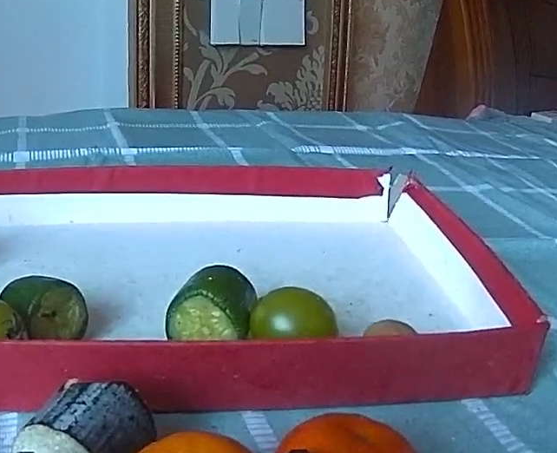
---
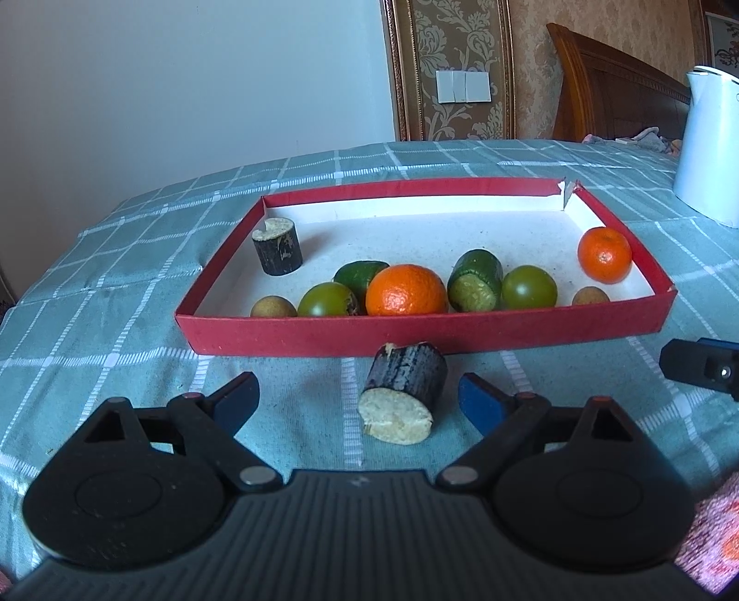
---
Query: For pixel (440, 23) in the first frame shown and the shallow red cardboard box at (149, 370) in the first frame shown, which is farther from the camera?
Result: pixel (440, 23) in the first frame shown
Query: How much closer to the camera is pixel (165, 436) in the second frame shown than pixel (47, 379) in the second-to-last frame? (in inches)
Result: 4.8
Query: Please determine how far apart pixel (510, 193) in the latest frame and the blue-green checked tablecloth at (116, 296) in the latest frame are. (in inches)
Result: 15.7
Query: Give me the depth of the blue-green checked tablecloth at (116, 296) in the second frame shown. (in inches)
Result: 10.8
